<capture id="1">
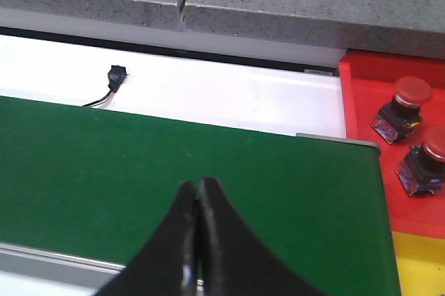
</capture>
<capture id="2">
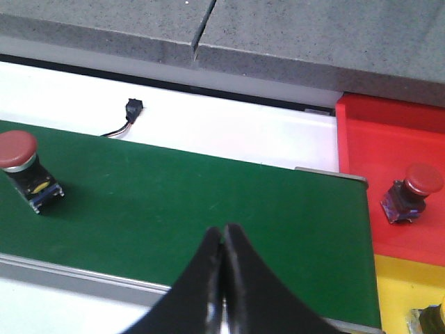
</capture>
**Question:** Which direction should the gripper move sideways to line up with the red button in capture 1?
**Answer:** right

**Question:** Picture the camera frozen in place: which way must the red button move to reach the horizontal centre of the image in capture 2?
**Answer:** right

